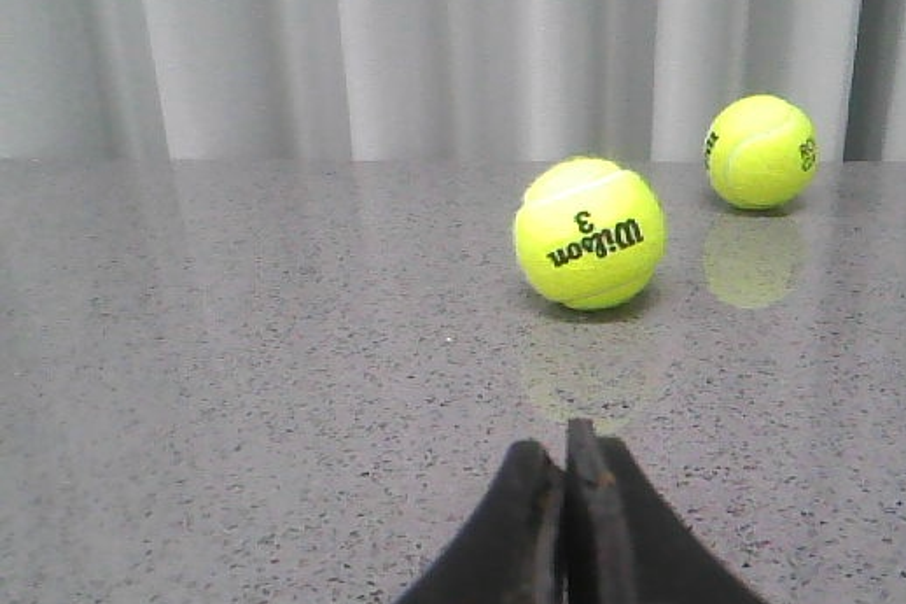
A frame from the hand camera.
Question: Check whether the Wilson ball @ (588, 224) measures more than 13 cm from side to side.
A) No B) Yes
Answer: A) No

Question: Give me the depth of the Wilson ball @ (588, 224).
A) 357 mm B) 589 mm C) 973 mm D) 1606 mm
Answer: A) 357 mm

